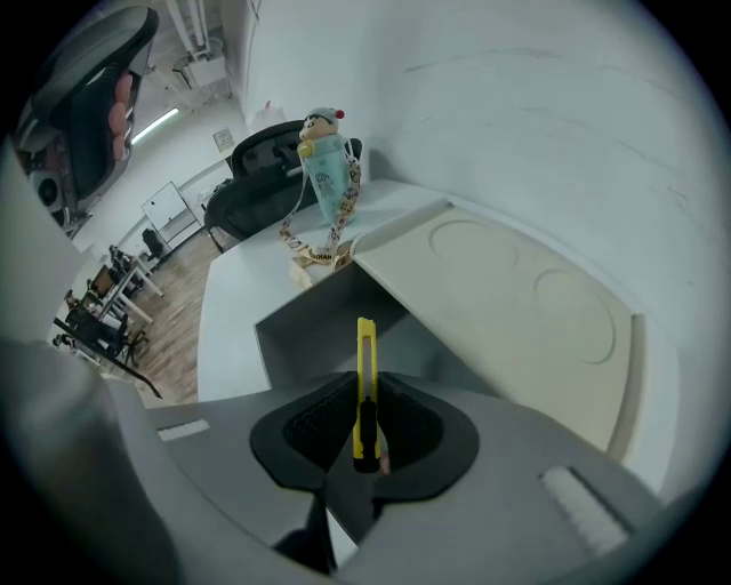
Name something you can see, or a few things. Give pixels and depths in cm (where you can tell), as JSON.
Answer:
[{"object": "open grey box", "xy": [310, 322], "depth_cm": 16.8}, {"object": "small yellow utility knife", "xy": [366, 343]}, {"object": "cartoon-figure bottle", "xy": [324, 160], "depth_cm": 23.5}]

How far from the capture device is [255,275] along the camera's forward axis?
0.28 m

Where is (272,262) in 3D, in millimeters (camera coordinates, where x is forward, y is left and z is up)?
(300, 181, 51)

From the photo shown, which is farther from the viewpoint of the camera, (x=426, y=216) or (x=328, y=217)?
(x=328, y=217)

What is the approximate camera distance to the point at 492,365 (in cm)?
7.7

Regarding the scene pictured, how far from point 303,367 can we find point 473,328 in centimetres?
15.2

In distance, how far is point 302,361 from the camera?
16.0cm

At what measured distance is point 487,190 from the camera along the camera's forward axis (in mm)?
271

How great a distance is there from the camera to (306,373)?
0.499 feet

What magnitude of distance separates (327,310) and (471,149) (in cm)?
38.7

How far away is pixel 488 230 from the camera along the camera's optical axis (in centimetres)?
13.8

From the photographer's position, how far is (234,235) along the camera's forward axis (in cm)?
41.8

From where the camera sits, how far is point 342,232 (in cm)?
29.3

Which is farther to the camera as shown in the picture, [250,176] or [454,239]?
[250,176]

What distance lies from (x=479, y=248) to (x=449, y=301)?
62 mm

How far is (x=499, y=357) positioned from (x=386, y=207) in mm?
351

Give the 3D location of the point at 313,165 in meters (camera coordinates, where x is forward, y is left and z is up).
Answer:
(0.240, 0.089, 0.205)

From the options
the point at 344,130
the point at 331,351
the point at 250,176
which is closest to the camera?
the point at 331,351
